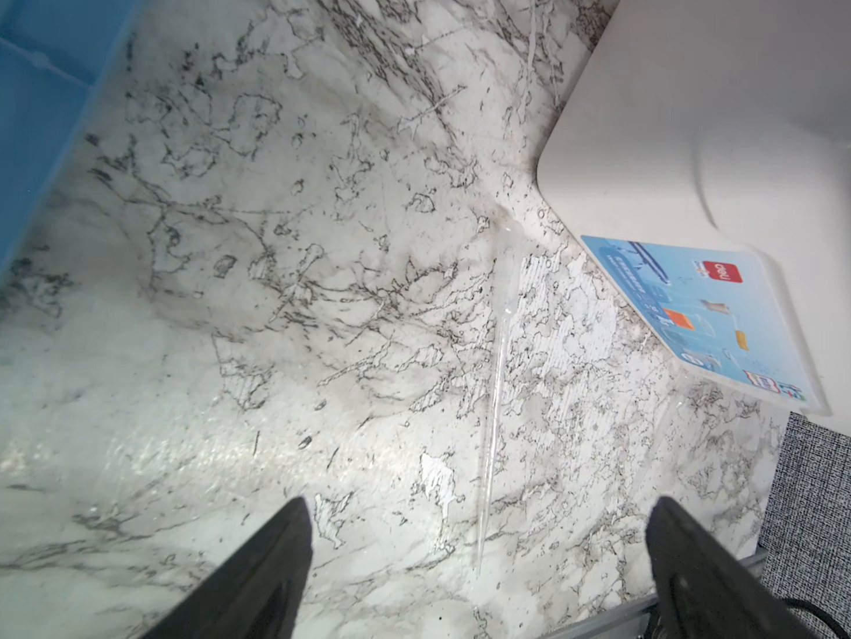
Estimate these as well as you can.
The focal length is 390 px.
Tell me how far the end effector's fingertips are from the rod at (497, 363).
Looks like 0.145 meters.
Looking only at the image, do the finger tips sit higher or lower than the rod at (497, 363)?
The finger tips are lower in the image.
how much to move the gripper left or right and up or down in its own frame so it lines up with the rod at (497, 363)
The gripper should go 0.015 meters to the right and 0.052 meters down.
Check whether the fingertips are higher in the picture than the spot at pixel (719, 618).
Yes.
